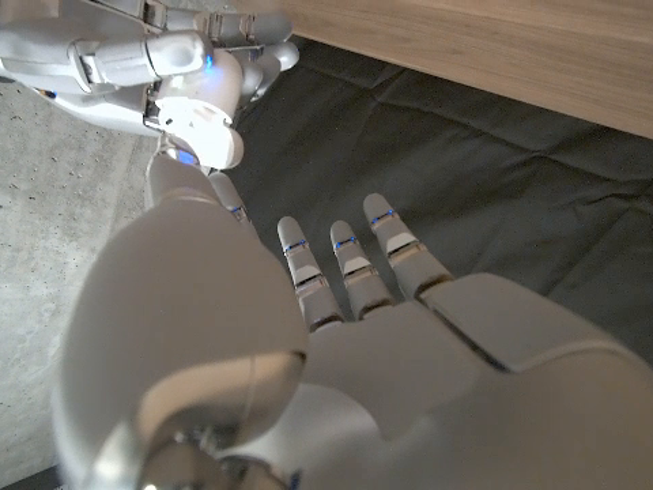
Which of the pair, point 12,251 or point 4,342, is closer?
point 12,251

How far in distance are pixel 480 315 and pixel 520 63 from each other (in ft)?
1.406

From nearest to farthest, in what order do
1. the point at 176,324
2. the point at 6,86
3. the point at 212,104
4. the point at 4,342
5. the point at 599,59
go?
the point at 176,324 < the point at 212,104 < the point at 599,59 < the point at 6,86 < the point at 4,342

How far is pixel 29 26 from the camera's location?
14.3 cm

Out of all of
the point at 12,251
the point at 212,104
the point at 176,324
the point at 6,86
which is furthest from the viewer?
the point at 12,251

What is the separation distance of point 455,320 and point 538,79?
44.8cm

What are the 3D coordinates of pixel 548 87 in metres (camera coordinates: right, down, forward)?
(0.270, -0.177, 0.410)

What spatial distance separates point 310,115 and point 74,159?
0.559 m

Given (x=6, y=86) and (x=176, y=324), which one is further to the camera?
(x=6, y=86)

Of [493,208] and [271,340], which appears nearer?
[271,340]

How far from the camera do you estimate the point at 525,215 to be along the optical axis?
0.476 meters

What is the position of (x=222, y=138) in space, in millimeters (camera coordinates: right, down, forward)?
(-58, -53, 161)

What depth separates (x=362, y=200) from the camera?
1.986 feet

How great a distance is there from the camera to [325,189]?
2.127 ft

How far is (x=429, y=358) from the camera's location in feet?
0.214

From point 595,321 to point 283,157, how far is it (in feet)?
1.980

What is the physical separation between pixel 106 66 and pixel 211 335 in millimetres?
163

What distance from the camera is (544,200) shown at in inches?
18.30

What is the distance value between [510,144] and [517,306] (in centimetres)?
49.7

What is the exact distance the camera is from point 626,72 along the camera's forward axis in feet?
1.066

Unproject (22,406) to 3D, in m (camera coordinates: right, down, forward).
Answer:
(-0.941, 0.459, 0.829)

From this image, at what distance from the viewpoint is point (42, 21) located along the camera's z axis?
5.75 inches

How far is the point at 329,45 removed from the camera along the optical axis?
660mm
